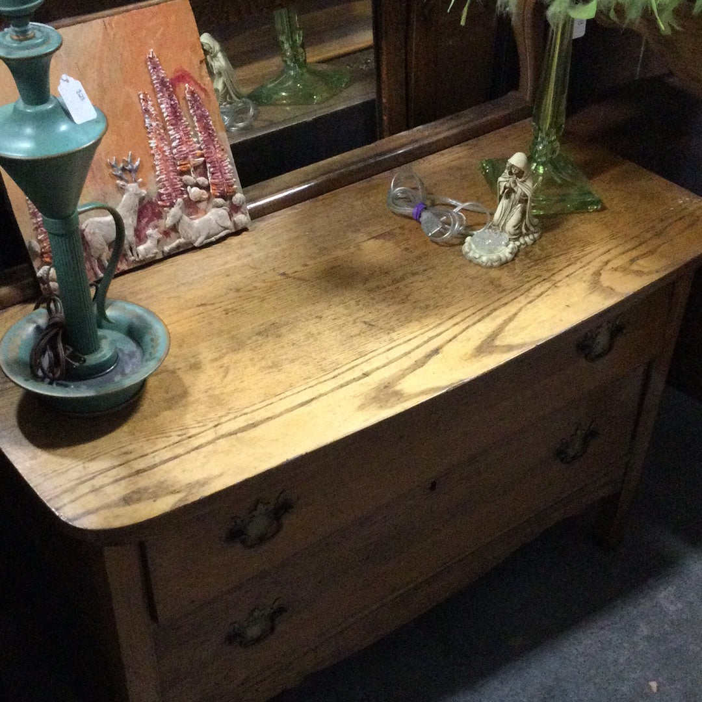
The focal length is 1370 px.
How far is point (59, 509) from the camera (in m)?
1.451
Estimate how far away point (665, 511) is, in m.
2.333
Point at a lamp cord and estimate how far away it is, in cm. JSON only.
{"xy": [431, 209], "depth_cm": 183.3}
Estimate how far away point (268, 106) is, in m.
1.900
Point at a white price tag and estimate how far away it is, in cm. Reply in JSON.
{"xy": [76, 99], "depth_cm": 144.8}
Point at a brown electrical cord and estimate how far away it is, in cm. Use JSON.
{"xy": [52, 344], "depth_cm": 154.0}
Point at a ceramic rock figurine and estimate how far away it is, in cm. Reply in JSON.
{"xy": [507, 218], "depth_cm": 178.2}
